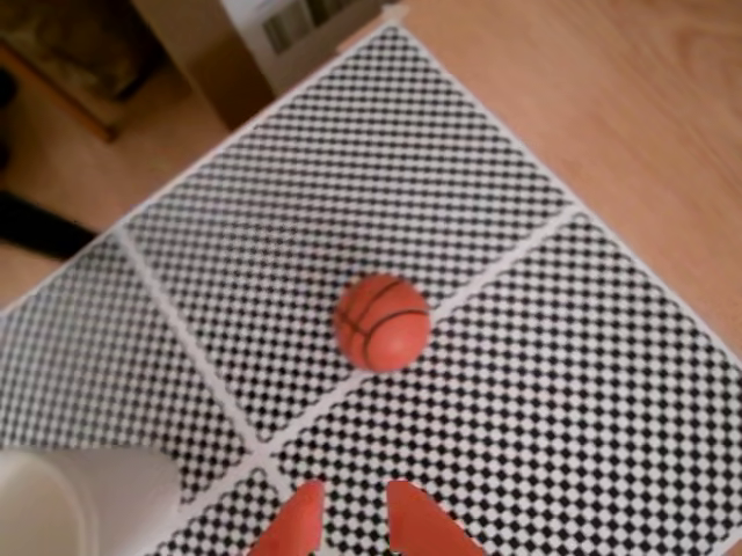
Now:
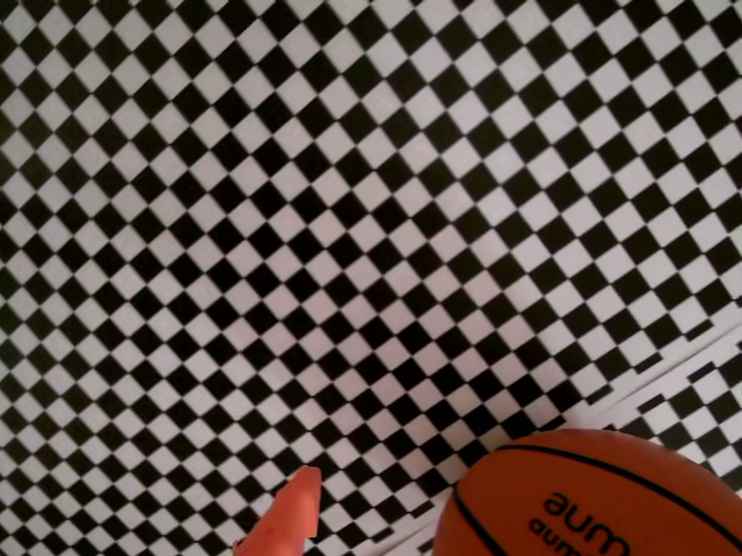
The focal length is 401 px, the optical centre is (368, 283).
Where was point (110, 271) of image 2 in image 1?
[253, 252]
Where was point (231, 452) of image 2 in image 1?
[293, 331]
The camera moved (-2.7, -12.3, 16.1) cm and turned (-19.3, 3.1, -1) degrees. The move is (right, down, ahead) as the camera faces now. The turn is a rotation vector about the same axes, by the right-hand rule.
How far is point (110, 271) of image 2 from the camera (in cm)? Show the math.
Same point in image 1: (253, 252)
Lens distortion: small
With the camera's turn undone = (253, 252) rotated by (19.3, -3.1, 1) degrees = (219, 102)
Shift in y = 102 − 271 = -169 px
Pixels from centre = 102 − 283 = -181 px
Depth = (focal length × move down − pixels from centre × move ahead) / shift = (401 × (-12.3) − (-181) × 16.1) / (-169) = (-4932.3 − (-2914.1)) / (-169) = -2018.2 / (-169) = 11.9 cm
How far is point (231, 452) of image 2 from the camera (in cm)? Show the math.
Same point in image 1: (293, 331)
Lens distortion: small
With the camera's turn undone = (293, 331) rotated by (19.3, -3.1, 1) degrees = (269, 192)
Shift in y = 192 − 452 = -260 px
Pixels from centre = 192 − 283 = -91 px
Depth = (focal length × move down − pixels from centre × move ahead) / shift = (401 × (-12.3) − (-91) × 16.1) / (-260) = (-4932.3 − (-1465.1)) / (-260) = -3467.2 / (-260) = 13.3 cm
